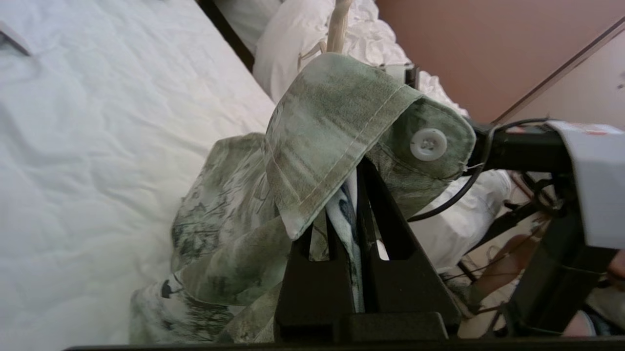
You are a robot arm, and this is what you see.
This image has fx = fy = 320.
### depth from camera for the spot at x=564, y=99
About 2913 millimetres.

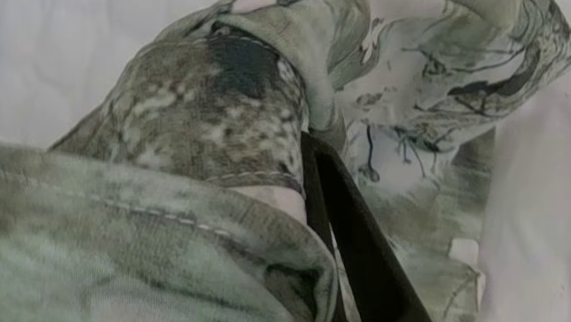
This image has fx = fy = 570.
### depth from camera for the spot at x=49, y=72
About 473 millimetres.

